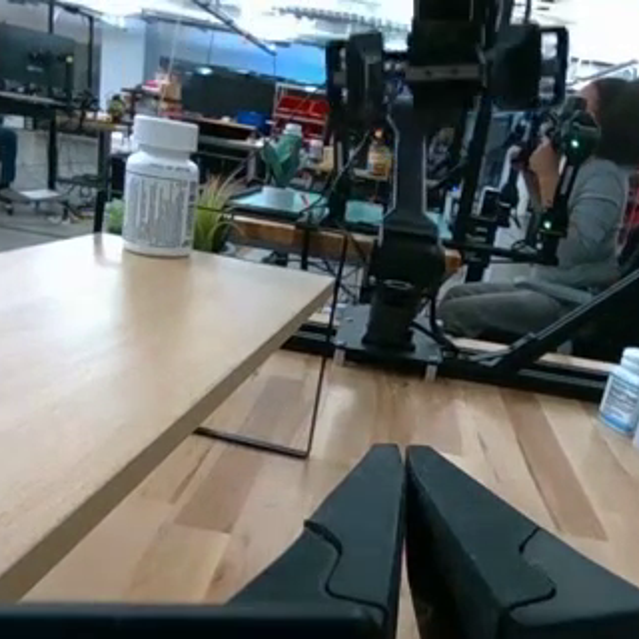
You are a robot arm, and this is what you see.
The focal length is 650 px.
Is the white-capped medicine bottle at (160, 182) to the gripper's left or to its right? left
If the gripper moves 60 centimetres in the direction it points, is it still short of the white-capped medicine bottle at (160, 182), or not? no
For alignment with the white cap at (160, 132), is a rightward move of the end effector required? no
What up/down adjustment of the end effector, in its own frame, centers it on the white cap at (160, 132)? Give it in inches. 2.2 inches up
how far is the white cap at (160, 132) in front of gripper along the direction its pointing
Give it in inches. 14.4 inches
